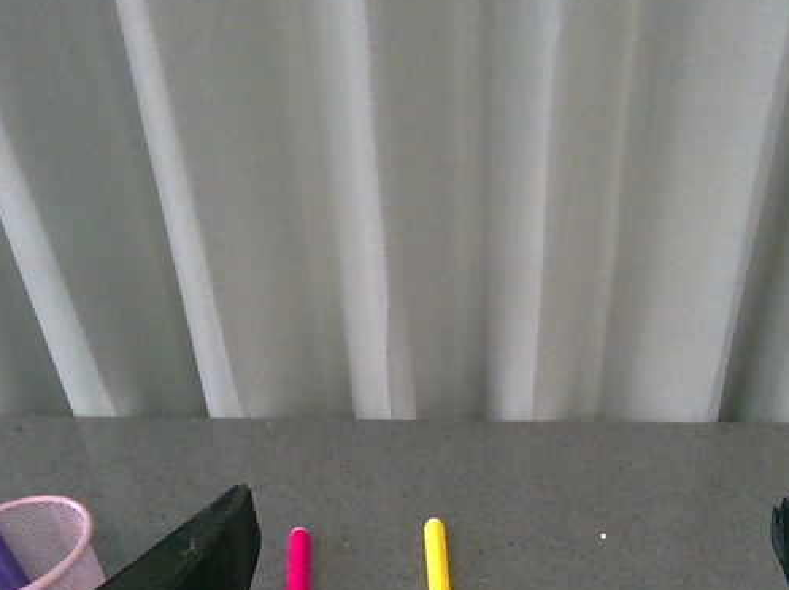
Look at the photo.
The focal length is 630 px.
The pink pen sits 0.387 meters from the gripper's fingertips.
